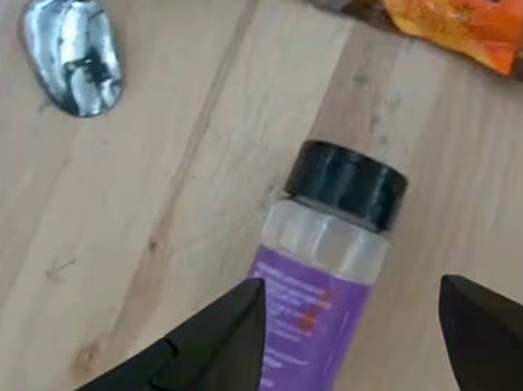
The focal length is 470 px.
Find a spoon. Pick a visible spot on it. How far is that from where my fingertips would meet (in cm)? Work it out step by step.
Where the fingertips would meet: pixel (349, 291), depth: about 11.0 cm
Spoon: pixel (68, 39), depth: about 19.3 cm
Ahead = object depth - fingertip depth = 19.3 - 11.0 = 8.3 cm
Right of the fingertips: about -10.9 cm
Down from the fingertips: about -9.0 cm
Straight-line distance = sqrt(ahead^2 + right^2 + down^2) = sqrt(8.3^2 + (-10.9)^2 + (-9.0)^2) = 16.4 cm
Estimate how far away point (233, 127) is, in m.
0.205
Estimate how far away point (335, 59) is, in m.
0.207
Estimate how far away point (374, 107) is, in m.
0.207
